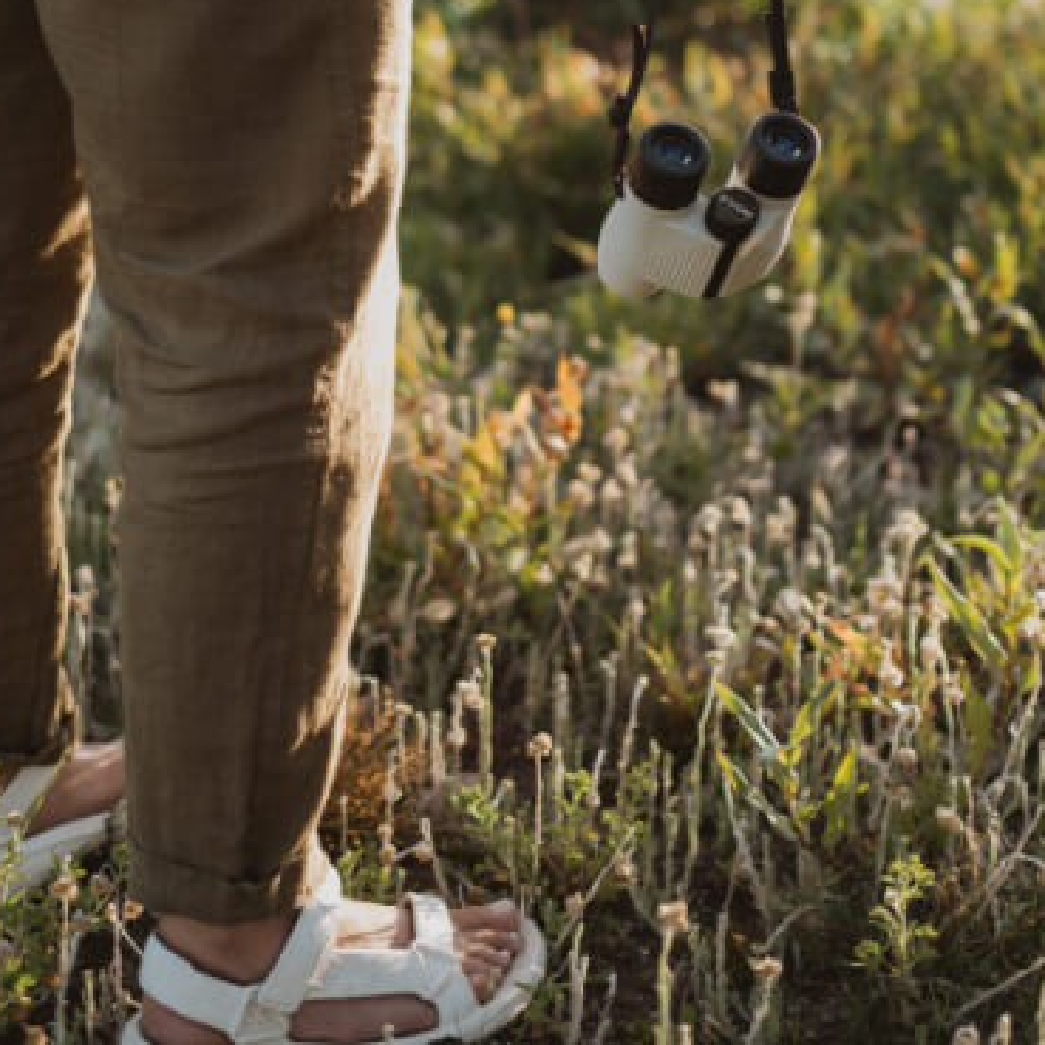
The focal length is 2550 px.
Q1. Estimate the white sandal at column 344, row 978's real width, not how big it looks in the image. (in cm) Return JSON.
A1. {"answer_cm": 8.8}

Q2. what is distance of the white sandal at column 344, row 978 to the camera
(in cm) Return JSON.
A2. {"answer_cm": 127.9}

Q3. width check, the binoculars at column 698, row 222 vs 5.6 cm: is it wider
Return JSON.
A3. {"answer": true}

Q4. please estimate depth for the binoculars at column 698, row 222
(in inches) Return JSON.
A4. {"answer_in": 50.9}

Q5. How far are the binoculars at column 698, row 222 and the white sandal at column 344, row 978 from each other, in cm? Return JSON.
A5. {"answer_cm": 42.0}

